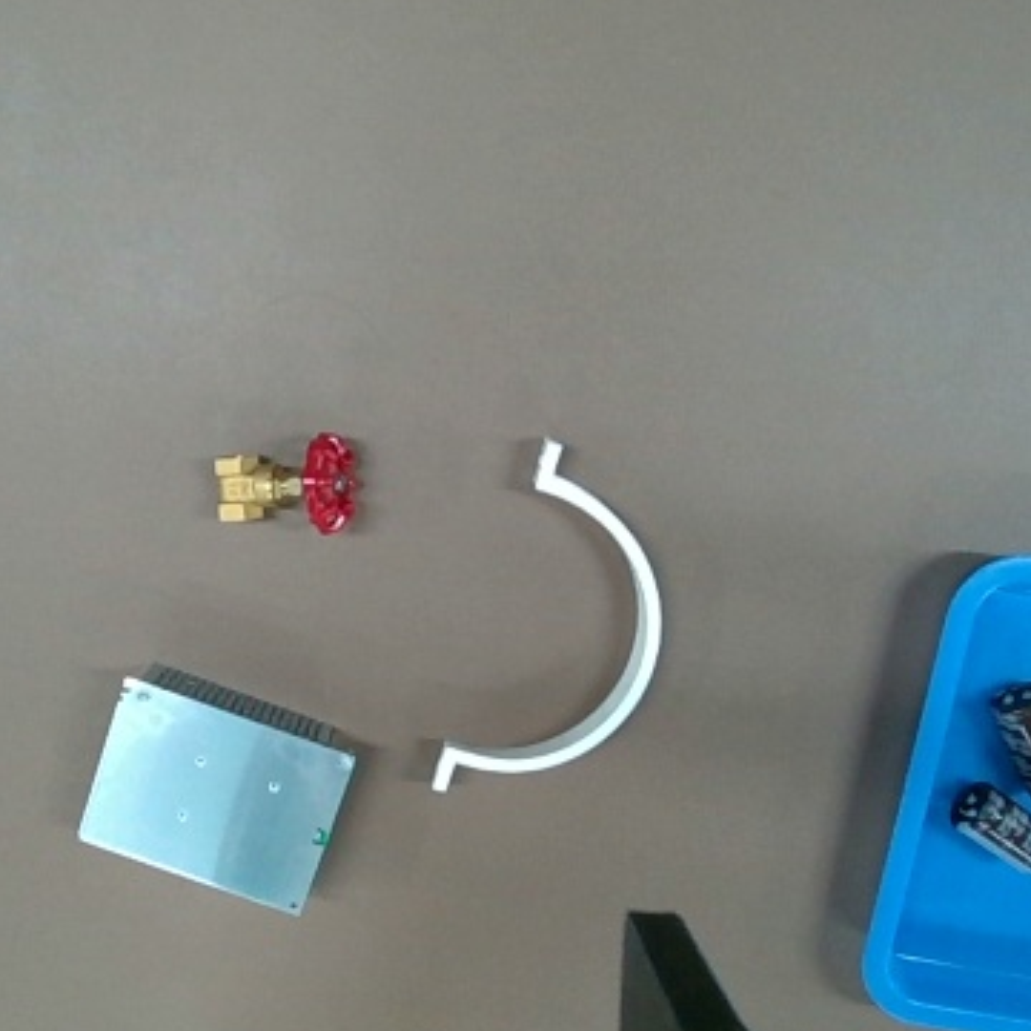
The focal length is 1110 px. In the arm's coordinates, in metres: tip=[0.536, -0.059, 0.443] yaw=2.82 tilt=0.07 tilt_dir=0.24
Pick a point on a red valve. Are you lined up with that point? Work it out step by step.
Red valve: pixel (333, 482)
Going straight down, the gripper lands at: (392, 566)
Gap right in the image ≈ -0.028 m
Gap up in the image ≈ 0.048 m
Image right, in the arm's axes = (cos(yaw), sin(yaw)) = (cos(2.82), sin(2.82)) = (-0.949, 0.316)
Image up, in the arm's axes = (-sin(yaw), cos(yaw)) = (-0.316, -0.949)
Move = gap right × image right + gap up × image up = -0.028 × (-0.949, 0.316) + 0.048 × (-0.316, -0.949) = (0.011, -0.054) m
New position = tip + move = (0.536, -0.059) + (0.011, -0.054) = (0.547, -0.113) m
Length of the move = √(0.011² + (-0.054)²) = 0.055 m
Lined up (within 0.02 m)? 0.055 ≥ 0.02, so no
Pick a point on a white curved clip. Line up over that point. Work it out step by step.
White curved clip: pixel (579, 740)
Going straight down, the gripper lands at: (392, 566)
Gap right in the image ≈ 0.099 m
Gap up in the image ≈ -0.092 m
Image right, in the arm's axes = (cos(yaw), sin(yaw)) = (cos(2.82), sin(2.82)) = (-0.949, 0.316)
Image up, in the arm's axes = (-sin(yaw), cos(yaw)) = (-0.316, -0.949)
Move = gap right × image right + gap up × image up = 0.099 × (-0.949, 0.316) + (-0.092) × (-0.316, -0.949) = (-0.065, 0.119) m
New position = tip + move = (0.536, -0.059) + (-0.065, 0.119) = (0.471, 0.060) m
Length of the move = √((-0.065)² + 0.119²) = 0.136 m
Lined up before the move (within 0.02 m)? 0.136 ≥ 0.02, so no
